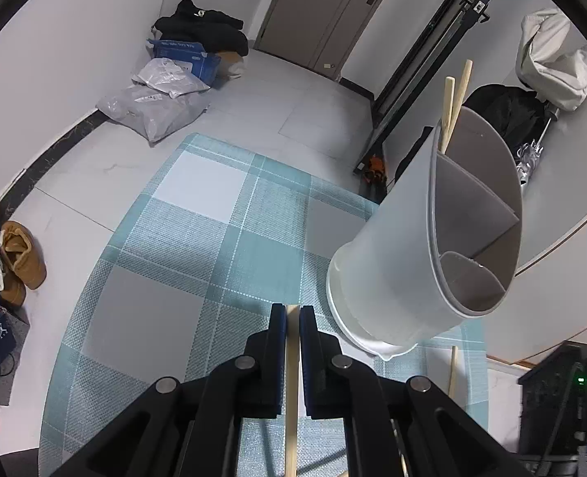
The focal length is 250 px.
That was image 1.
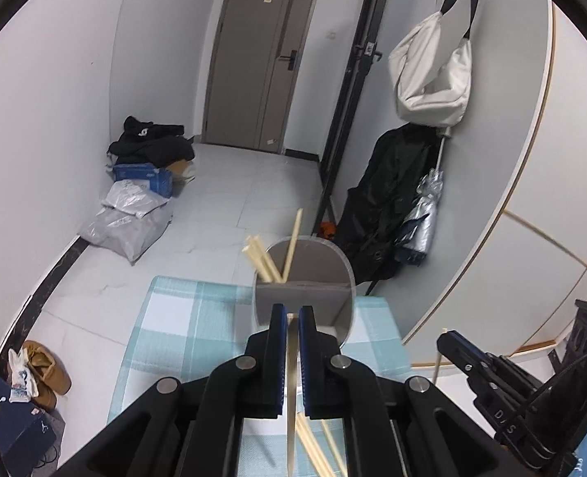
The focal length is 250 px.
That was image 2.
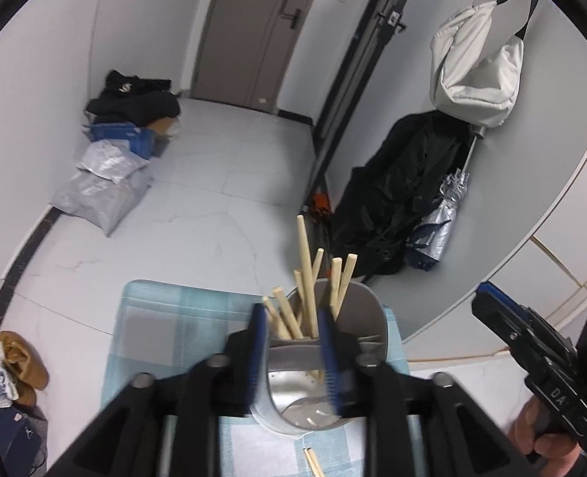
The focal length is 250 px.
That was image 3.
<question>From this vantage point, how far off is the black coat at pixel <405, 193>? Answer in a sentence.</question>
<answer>That's 46 cm.</answer>
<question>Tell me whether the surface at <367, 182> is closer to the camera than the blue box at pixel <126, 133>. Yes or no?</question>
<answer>yes</answer>
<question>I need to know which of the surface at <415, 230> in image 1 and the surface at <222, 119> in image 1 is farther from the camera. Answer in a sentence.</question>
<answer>The surface at <222, 119> in image 1 sits farther back.</answer>
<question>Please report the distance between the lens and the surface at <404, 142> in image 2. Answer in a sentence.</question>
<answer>It's roughly 52 cm from the lens.</answer>
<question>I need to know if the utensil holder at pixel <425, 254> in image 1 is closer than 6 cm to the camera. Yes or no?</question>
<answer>no</answer>
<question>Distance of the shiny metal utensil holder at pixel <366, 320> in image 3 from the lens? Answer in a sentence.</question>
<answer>That's 22 cm.</answer>
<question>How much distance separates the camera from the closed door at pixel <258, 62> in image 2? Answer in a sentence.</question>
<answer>It's roughly 199 cm from the lens.</answer>
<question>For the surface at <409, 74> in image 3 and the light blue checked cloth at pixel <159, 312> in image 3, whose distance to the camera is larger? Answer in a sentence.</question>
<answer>The surface at <409, 74> in image 3 is more distant.</answer>
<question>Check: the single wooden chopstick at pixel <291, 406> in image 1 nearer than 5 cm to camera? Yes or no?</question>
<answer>no</answer>
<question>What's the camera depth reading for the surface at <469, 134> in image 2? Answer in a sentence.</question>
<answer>The depth is 43 cm.</answer>
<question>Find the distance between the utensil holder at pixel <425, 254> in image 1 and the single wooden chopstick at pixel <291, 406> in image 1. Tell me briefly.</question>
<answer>Roughly 10 cm in a straight line.</answer>
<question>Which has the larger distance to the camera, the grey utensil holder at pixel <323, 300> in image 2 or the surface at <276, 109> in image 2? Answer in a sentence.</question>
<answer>That would be the surface at <276, 109> in image 2.</answer>
